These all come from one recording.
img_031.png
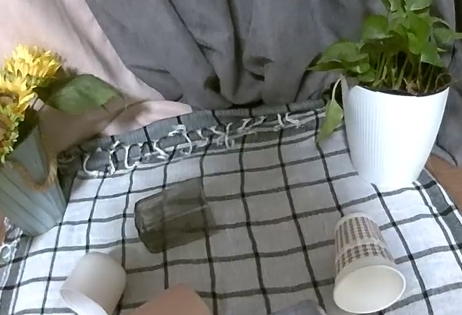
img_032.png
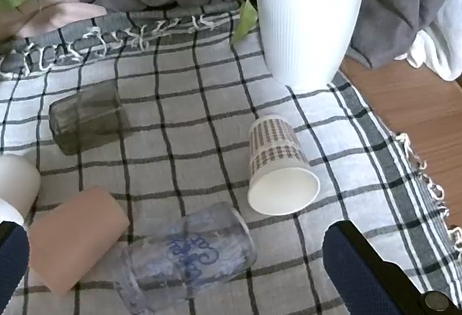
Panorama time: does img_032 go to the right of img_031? yes
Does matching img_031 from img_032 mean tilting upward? yes
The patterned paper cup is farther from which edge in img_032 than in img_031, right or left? right
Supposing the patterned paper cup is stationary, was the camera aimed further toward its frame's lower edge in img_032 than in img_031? yes
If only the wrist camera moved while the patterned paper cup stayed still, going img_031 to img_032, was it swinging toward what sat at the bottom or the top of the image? the bottom
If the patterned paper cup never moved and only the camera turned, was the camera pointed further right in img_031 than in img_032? no
